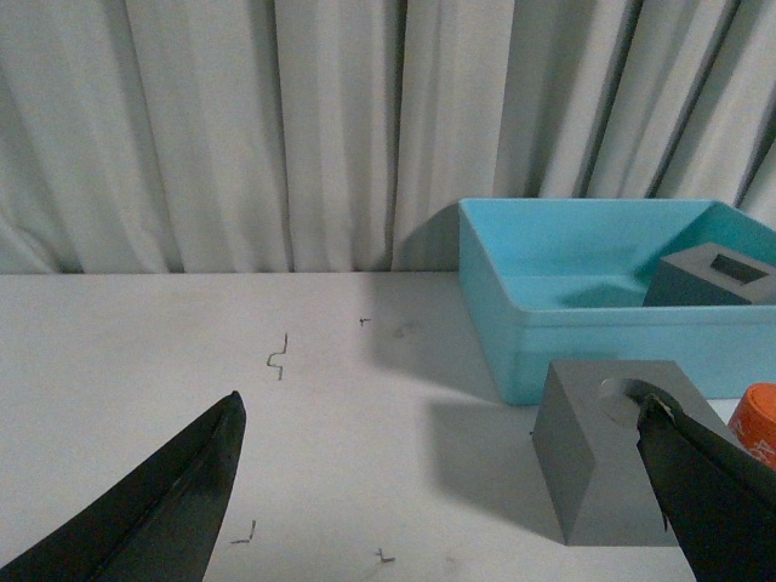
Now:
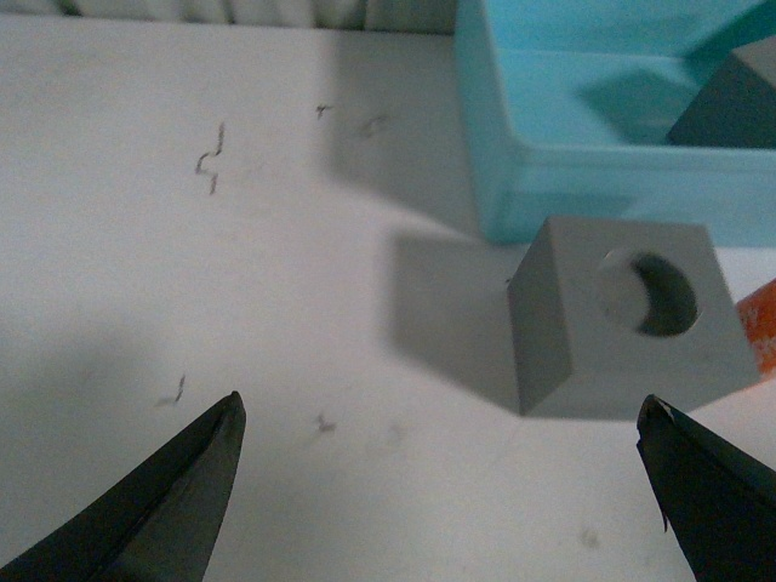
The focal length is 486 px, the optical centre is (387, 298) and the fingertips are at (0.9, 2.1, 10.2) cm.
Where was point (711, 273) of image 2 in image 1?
[690, 391]
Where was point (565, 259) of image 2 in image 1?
[571, 386]
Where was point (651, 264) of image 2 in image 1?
[641, 389]
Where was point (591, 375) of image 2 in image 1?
[613, 462]
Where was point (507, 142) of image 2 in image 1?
[510, 313]
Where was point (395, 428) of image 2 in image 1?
[451, 559]
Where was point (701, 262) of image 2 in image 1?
[680, 384]
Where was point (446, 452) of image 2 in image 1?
[502, 581]
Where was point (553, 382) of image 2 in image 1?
[583, 483]
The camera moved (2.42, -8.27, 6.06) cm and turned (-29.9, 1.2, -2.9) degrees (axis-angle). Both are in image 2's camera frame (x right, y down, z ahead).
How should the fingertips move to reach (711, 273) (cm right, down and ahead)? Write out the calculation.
Same point in image 1: (690, 391)
Lens distortion: small
Corrected for the turn = (690, 391) rotated by (29.9, -1.2, 2.9) degrees = (686, 146)
Disparity in y = 146 − 273 = -127 px
Pixels from centre = 146 − 298 = -152 px
Depth = (focal length × move down − pixels from centre × move ahead) ÷ disparity = (486 × (-8.27) − (-152) × 6.06) ÷ (-127) = (-4019.22 − (-921.12)) ÷ (-127) = -3098.1 ÷ (-127) = 24.4 cm
Right of the camera ≈ 16.5 cm
Down from the camera ≈ -1.3 cm
From the fingertips = (right, down, depth) − fingertips = (16.5, -1.3, 24.4) − (0.9, 2.1, 10.2) = (15.6, -3.4, 14.2) cm
Is that point where the fingertips would close? no
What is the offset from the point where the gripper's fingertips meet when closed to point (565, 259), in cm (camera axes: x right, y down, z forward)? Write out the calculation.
Same point in image 1: (571, 386)
Lens distortion: small
Corrected for the turn = (571, 386) rotated by (29.9, -1.2, 2.9) degrees = (568, 135)
Disparity in y = 135 − 259 = -124 px
Pixels from centre = 135 − 298 = -163 px
Depth = (focal length × move down − pixels from centre × move ahead) ÷ disparity = (486 × (-8.27) − (-163) × 6.06) ÷ (-124) = (-4019.22 − (-987.78)) ÷ (-124) = -3031.44 ÷ (-124) = 24.4 cm
Right of the camera = (x − centre x) × depth ÷ focal length = (565 − 387) × 24.4 ÷ 486 = 8.9 cm
Down from the camera = (y − centre y) × depth ÷ focal length = (259 − 298) × 24.4 ÷ 486 = -2.0 cm
From the fingertips = (right, down, depth) − fingertips = (8.9, -2.0, 24.4) − (0.9, 2.1, 10.2) = (8.0, -4.1, 14.2) cm
Is that point where the fingertips would close? no
